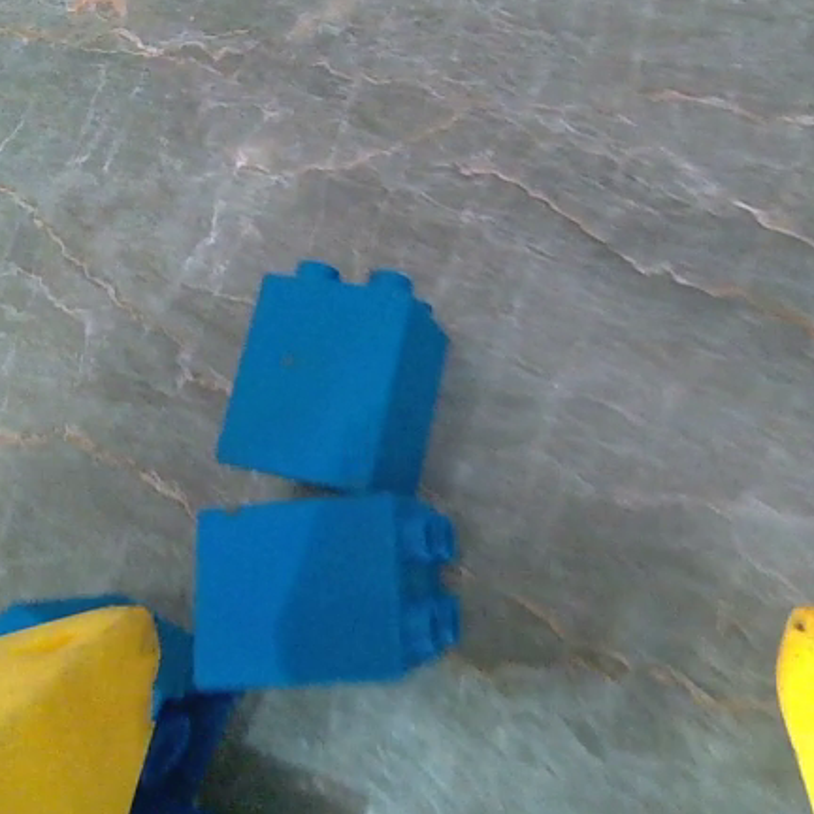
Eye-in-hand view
Side to side, the width of the blue lego near (340, 368) is about 4.1 centimeters.
